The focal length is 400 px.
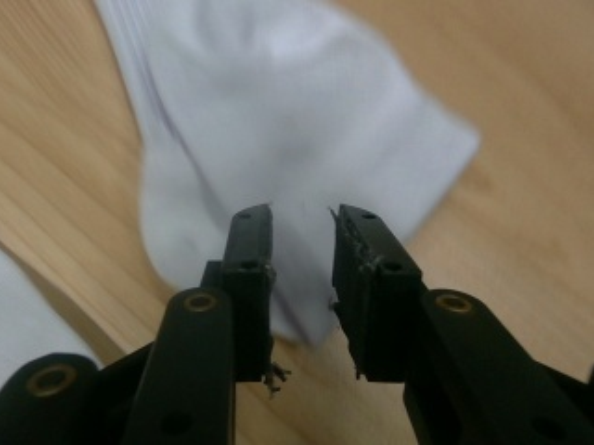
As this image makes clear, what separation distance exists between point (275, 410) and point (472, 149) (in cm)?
11.8

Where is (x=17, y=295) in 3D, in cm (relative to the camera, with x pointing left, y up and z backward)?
(7.9, -2.1, -10.7)

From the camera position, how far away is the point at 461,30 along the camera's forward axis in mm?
173

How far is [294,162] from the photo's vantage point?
5.06 inches

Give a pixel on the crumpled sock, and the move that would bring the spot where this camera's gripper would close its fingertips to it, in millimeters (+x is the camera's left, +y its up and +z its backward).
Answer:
(288, 112), offset (2, 46, -31)

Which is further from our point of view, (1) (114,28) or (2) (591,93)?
(2) (591,93)

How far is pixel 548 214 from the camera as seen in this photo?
16.1 centimetres

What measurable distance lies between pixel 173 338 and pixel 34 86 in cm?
11.1

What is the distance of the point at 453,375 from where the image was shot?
5.9 cm

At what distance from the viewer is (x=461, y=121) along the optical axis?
0.162 metres

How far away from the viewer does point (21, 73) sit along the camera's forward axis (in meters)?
0.124

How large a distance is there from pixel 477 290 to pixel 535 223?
0.122ft

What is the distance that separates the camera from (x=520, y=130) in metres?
0.168

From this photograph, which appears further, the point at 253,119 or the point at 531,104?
the point at 531,104

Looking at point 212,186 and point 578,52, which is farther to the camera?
point 578,52

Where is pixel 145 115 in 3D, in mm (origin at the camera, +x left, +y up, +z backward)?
(51, 36, -131)

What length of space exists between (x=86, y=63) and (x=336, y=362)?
12.9cm

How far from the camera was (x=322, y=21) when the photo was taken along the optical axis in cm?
15.6
